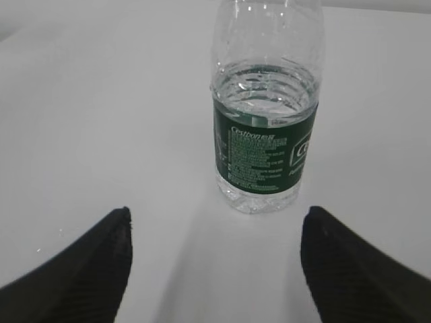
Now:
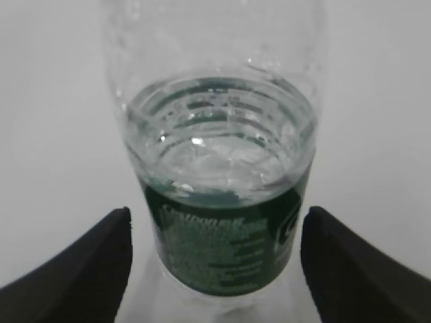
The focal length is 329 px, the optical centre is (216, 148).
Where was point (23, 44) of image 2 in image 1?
[111, 37]
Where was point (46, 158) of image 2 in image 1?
[136, 117]
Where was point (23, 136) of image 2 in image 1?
[119, 102]
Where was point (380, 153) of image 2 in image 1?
[377, 130]
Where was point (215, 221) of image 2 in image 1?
[259, 135]
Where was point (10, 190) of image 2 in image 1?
[115, 136]
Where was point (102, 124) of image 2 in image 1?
[173, 98]
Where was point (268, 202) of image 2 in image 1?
[288, 127]
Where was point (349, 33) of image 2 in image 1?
[369, 40]
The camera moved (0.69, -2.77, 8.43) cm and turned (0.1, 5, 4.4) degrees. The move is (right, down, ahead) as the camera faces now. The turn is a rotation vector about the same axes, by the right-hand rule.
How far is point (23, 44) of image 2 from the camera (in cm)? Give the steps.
In image 1: (111, 37)
Lens distortion: small
Corrected for the turn = (111, 37) rotated by (-0.1, -5, -4.4) degrees = (70, 44)
Disparity in x = 70 − 23 = 47 px
Pixels from centre = 70 − 216 = -146 px
Depth = (focal length × move right − pixels from centre × move ahead) / disparity = (329 × 0.69 − (-146) × 8.43) / 47 = (227.01 − (-1230.78)) / 47 = 1457.79 / 47 = 31.0 cm
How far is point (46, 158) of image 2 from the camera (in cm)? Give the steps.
In image 1: (136, 117)
Lens distortion: small
Corrected for the turn = (136, 117) rotated by (-0.1, -5, -4.4) degrees = (103, 124)
Disparity in x = 103 − 46 = 57 px
Pixels from centre = 103 − 216 = -113 px
Depth = (focal length × move right − pixels from centre × move ahead) / disparity = (329 × 0.69 − (-113) × 8.43) / 57 = (227.01 − (-952.59)) / 57 = 1179.6 / 57 = 20.7 cm
